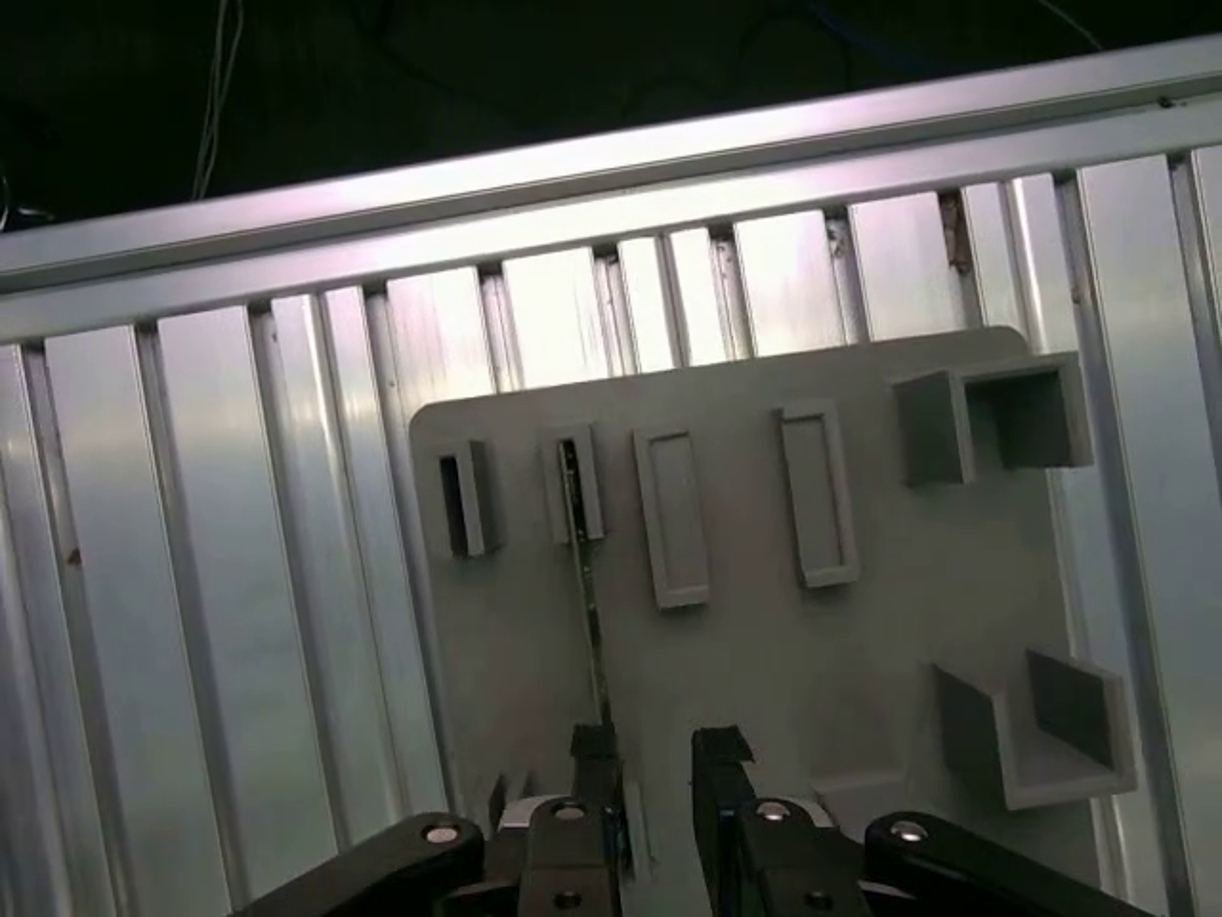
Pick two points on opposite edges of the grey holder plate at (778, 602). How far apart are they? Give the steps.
Real span ≈ 20.7 cm
Opposite edges: (440, 677), (1061, 600)
Span in the image = √((1061 - 440)² + (677 - 600)²) = 626 px
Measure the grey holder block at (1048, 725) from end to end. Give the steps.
Real span ≈ 5.4 cm
Opposite edges: (941, 743), (1128, 712)
Span in the image = √((1128 - 941)² + (743 - 712)²) = 190 px
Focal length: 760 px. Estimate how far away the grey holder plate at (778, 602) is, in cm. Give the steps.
Depth = focal length × real span / span in the image = 760 × 20.7 / 626 = 25.1 cm
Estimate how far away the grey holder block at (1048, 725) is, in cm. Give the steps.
Depth = focal length × real span / span in the image = 760 × 5.4 / 190 = 21.6 cm
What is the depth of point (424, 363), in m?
0.257
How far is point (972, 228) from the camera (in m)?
0.256
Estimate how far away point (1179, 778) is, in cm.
25.5
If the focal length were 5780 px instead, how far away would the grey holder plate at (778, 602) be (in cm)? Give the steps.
Depth = focal length × real span / span in the image = 5780 × 20.7 / 626 = 191.1 cm
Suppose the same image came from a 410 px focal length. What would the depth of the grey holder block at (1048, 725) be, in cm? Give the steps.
Depth = focal length × real span / span in the image = 410 × 5.4 / 190 = 11.7 cm
